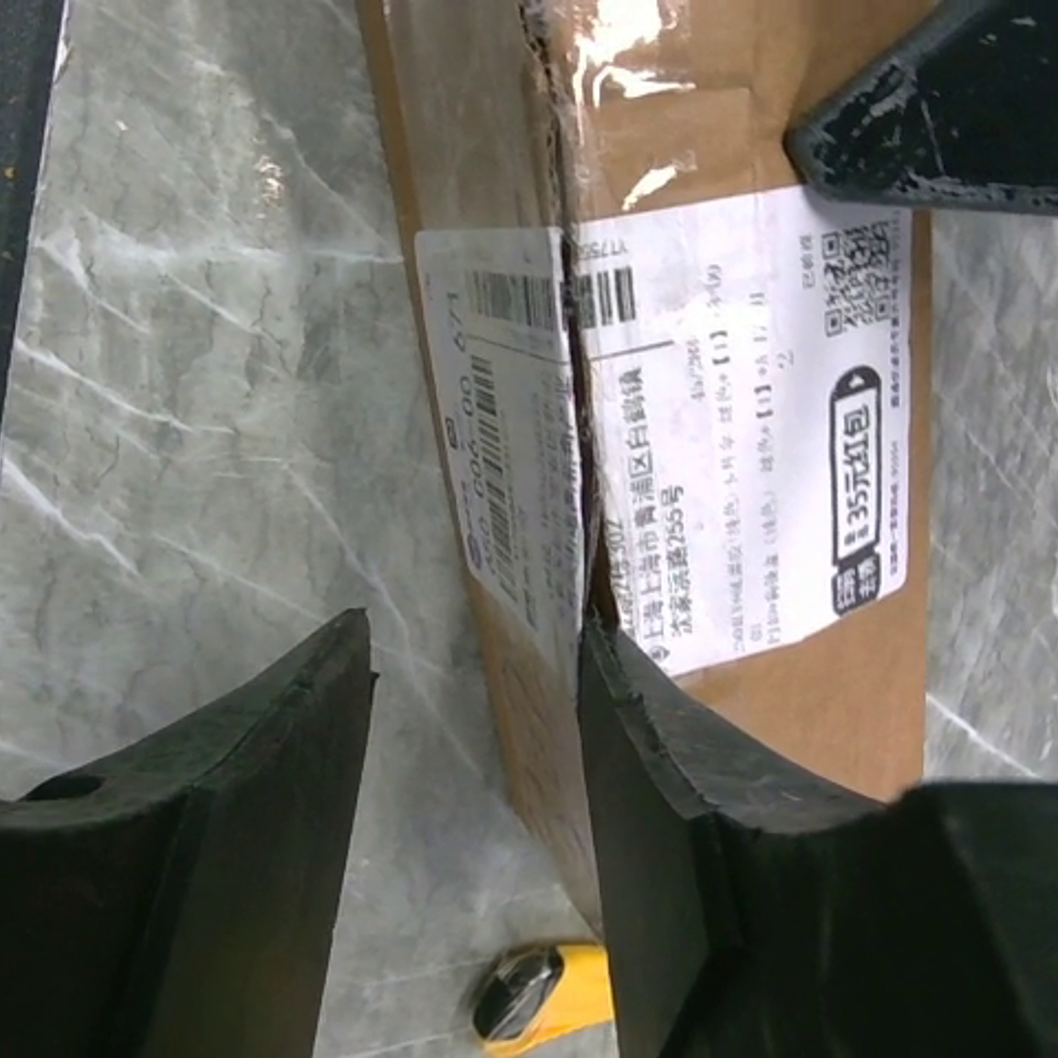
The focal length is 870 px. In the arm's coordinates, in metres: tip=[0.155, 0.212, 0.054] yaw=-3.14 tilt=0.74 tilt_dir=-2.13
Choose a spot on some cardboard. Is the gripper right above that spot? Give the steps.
Cardboard: pixel (521, 122)
Where the gripper would land: (378, 549)
Offset right in the picture ≈ 0.002 m
Offset up in the picture ≈ 0.079 m
Picture right, in the arm's axes = (cos(yaw), sin(yaw)) = (cos(-3.14), sin(-3.14)) = (-1.000, -0.002)
Picture up, in the arm's axes = (-sin(yaw), cos(yaw)) = (0.002, -1.000)
Move = offset right * picture right + offset up * picture up = 0.002 * (-1.000, -0.002) + 0.079 * (0.002, -1.000) = (-0.002, -0.079) m
Goal = tip + move = (0.155, 0.212) + (-0.002, -0.079) = (0.153, 0.133) m
Distance to move = sqrt((-0.002)^2 + (-0.079)^2) = 0.079 m
Lined up (within 0.02 m)? 0.079 >= 0.02, so no
